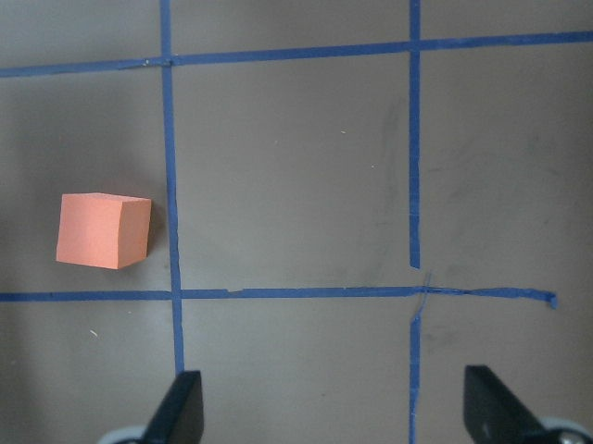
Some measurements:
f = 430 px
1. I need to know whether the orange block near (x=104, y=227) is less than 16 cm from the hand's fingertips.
No.
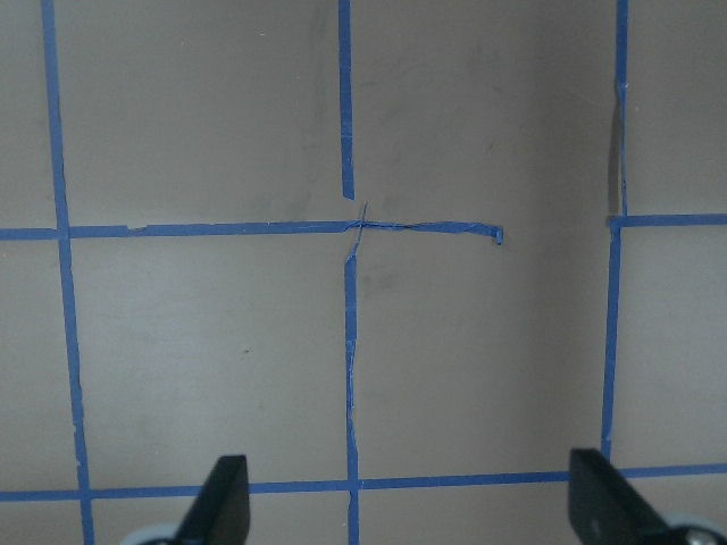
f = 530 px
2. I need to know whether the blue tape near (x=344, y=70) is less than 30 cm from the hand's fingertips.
No.
